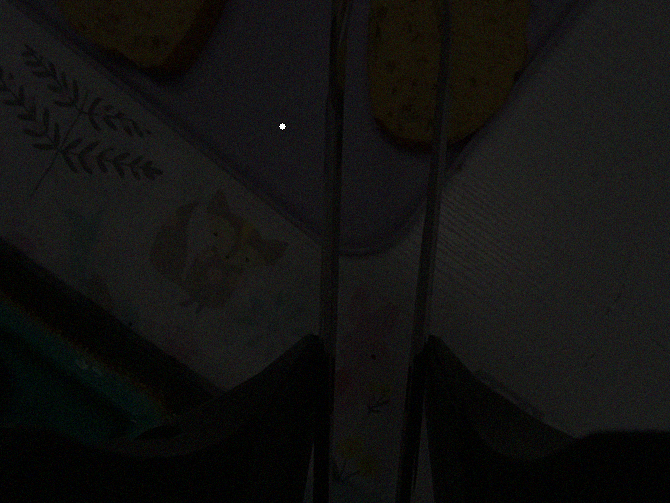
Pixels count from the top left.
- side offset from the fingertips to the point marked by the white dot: 0.054 m left
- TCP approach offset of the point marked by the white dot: 0.148 m
